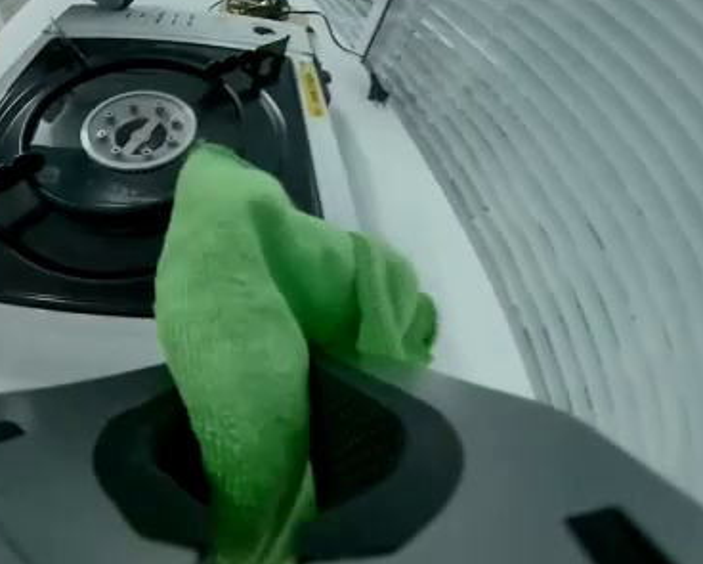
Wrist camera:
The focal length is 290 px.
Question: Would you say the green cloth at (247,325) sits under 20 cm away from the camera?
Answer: Yes.

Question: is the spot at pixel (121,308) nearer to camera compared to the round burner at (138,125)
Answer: Yes.

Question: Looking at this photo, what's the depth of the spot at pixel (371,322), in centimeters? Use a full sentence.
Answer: The camera is separated from the spot at pixel (371,322) by 11.3 cm.

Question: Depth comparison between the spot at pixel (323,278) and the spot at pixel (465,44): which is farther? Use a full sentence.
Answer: For the spot at pixel (323,278) versus the spot at pixel (465,44), the deeper object is the spot at pixel (465,44).

